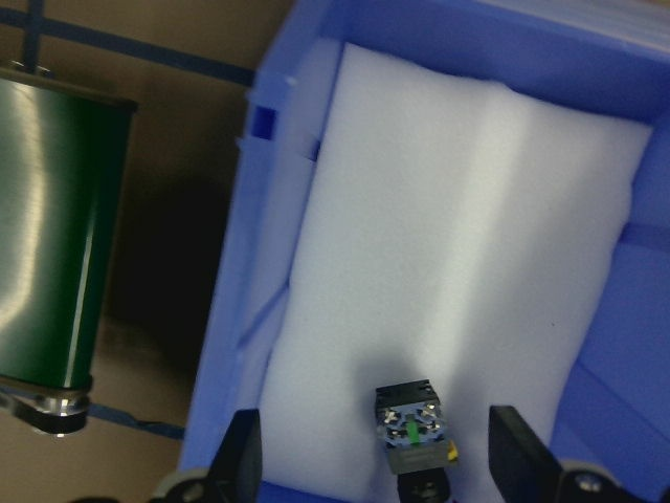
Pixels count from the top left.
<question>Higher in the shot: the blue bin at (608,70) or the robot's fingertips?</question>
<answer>The blue bin at (608,70).</answer>
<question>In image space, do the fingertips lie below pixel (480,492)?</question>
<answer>No.</answer>
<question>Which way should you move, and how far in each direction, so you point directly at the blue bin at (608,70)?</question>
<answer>Right: 0.125 metres, up: 0.142 metres.</answer>
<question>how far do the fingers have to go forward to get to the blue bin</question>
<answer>Roughly 0.097 metres.</answer>
